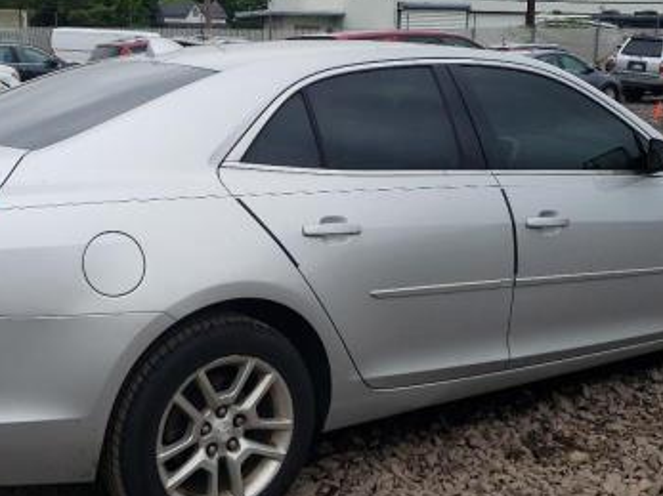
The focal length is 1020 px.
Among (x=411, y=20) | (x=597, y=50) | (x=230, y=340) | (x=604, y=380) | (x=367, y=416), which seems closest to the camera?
(x=230, y=340)

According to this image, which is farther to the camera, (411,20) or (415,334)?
(411,20)

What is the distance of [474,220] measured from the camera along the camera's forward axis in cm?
365

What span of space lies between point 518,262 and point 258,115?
1147 mm

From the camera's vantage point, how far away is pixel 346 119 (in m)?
3.52

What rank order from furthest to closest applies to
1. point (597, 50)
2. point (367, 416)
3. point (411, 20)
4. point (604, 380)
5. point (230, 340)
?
point (411, 20) > point (597, 50) > point (604, 380) > point (367, 416) > point (230, 340)

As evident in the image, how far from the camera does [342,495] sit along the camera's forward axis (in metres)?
3.53

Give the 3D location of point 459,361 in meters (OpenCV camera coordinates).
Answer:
(0.46, 0.41, 3.70)

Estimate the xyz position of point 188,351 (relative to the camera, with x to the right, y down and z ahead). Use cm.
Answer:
(-41, 30, 293)

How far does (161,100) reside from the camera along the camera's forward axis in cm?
322

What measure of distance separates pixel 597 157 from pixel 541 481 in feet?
4.48

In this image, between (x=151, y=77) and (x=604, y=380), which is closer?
(x=151, y=77)

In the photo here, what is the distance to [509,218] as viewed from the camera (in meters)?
3.76

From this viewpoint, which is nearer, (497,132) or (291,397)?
(291,397)

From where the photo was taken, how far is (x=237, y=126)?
324 cm

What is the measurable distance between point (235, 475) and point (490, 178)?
145 centimetres

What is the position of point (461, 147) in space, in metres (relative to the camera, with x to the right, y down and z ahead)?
(0.47, -0.37, 3.77)

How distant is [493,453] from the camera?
12.8ft

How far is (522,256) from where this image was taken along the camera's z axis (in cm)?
379

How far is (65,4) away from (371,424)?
5994 cm

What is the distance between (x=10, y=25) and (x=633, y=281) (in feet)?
164

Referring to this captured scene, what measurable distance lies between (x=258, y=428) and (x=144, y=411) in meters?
0.44

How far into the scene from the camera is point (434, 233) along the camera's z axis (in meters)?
3.52
